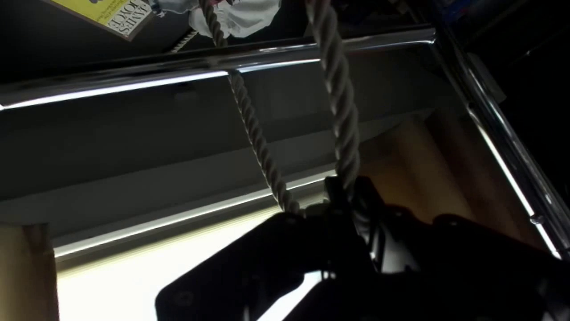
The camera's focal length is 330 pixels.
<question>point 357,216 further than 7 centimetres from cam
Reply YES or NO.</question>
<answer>YES</answer>
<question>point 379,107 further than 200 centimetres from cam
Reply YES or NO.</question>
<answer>NO</answer>
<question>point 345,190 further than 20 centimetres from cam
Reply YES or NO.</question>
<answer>NO</answer>
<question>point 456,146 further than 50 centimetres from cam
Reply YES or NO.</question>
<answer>YES</answer>
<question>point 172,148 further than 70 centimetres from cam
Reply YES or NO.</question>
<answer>YES</answer>
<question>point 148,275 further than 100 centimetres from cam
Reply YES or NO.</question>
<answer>NO</answer>
